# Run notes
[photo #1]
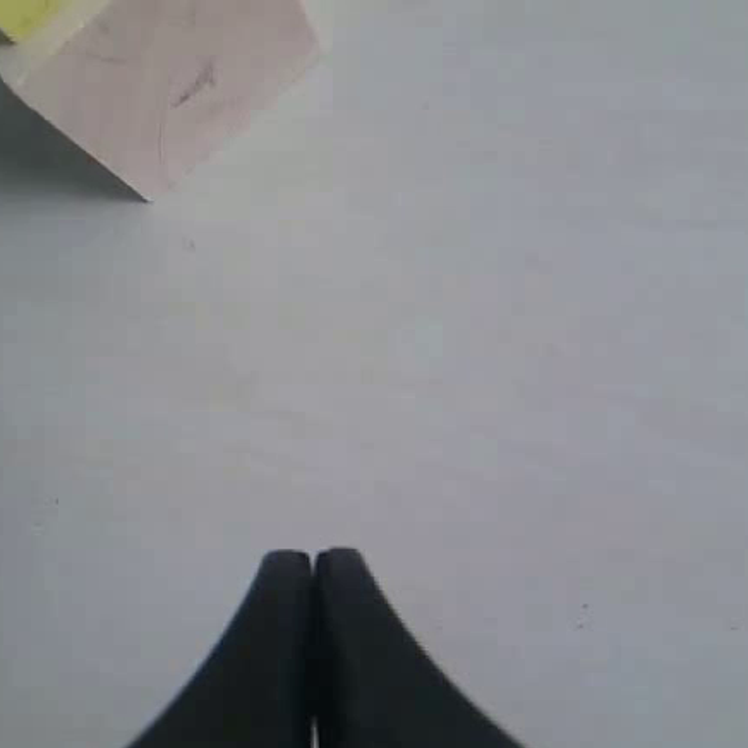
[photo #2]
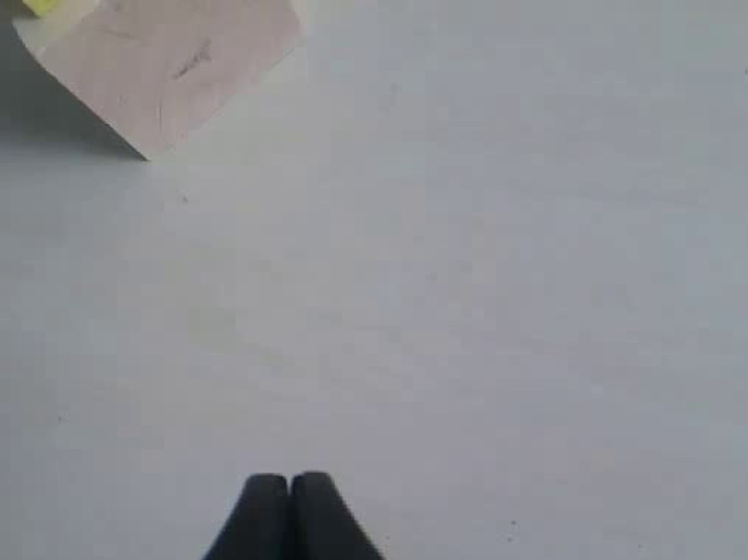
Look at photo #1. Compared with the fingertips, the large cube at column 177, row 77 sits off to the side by 3.7 centimetres left.
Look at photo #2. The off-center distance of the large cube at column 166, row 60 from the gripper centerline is 3.9 centimetres left.
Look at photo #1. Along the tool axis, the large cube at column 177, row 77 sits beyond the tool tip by 16.8 centimetres.
